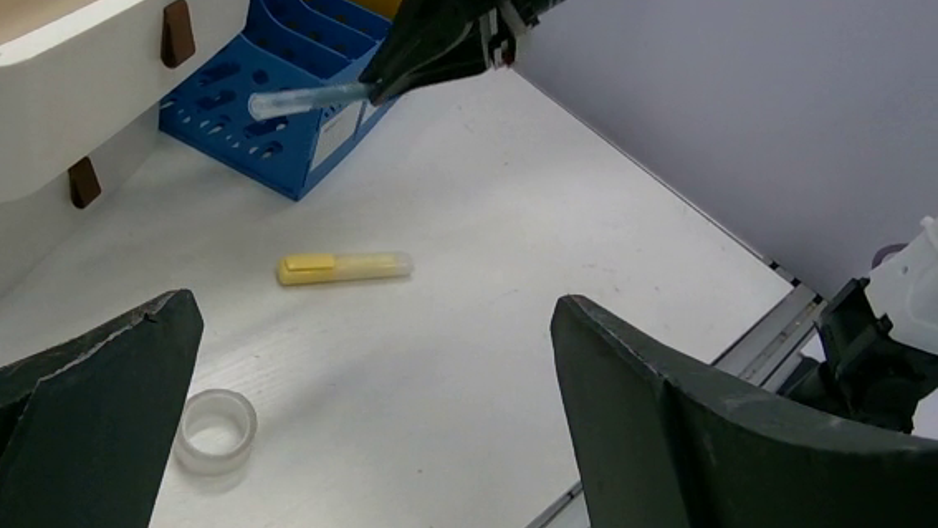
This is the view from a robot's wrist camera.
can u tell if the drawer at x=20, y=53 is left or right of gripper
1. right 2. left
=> 2
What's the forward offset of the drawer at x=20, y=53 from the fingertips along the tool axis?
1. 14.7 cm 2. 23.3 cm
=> 1
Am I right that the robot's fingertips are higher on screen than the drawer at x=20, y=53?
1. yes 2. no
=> 2
